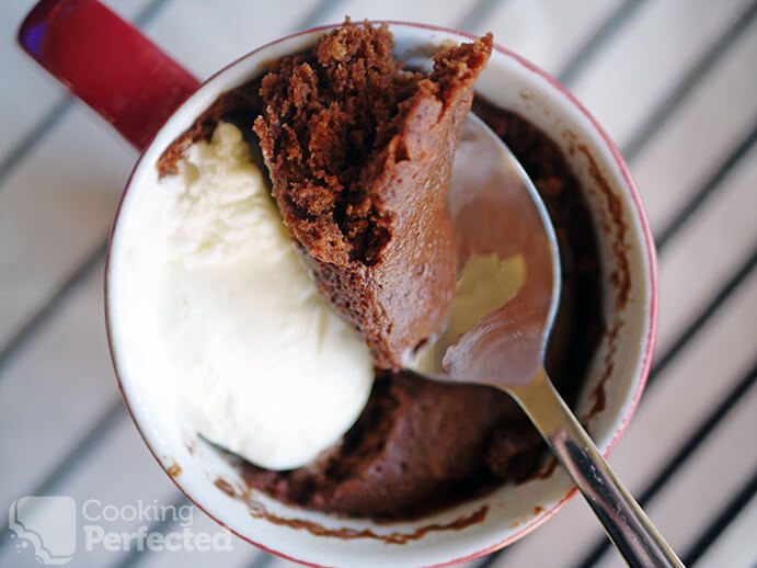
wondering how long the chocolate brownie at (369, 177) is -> Approximately 4.8 cm
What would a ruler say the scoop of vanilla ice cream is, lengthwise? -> Approximately 5.4 cm
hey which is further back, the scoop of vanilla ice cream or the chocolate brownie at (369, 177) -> The scoop of vanilla ice cream
